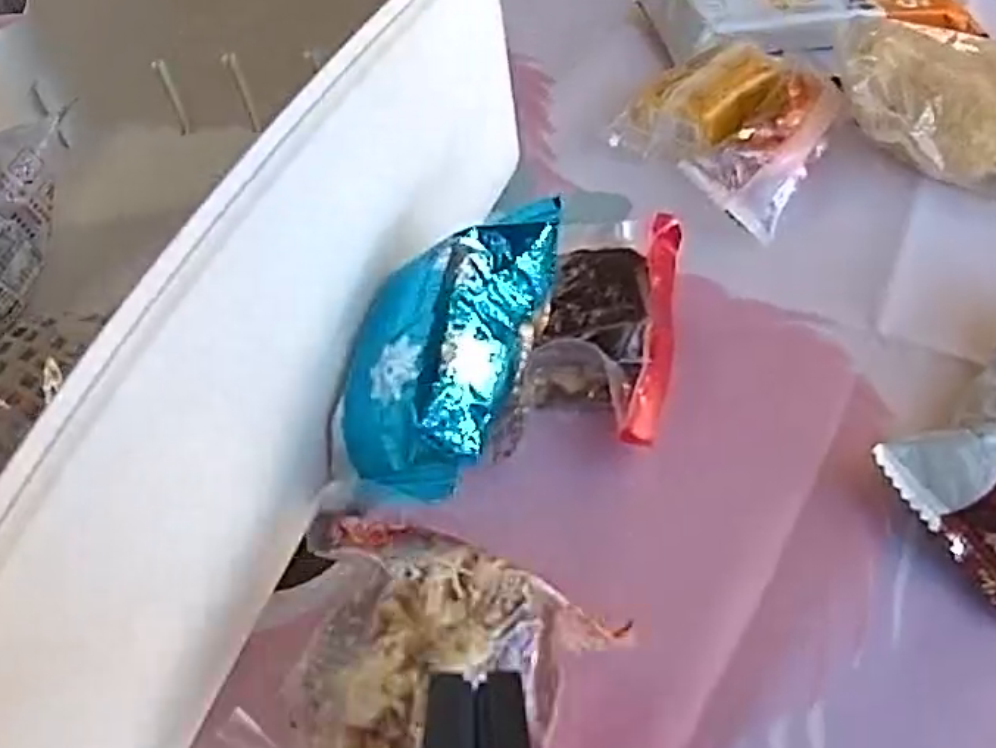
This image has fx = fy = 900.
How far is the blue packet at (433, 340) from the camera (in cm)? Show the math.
Real size: about 3.7 cm
Edges: (366, 316), (522, 373)
Size in pixels = sqrt((522 - 366)^2 + (373 - 316)^2) = 166 px
Distance = focal length * real size / size in pixels = 900 * 3.7 / 166 = 20.1 cm
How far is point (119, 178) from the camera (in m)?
0.332
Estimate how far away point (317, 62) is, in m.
0.286
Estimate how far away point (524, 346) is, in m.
0.198
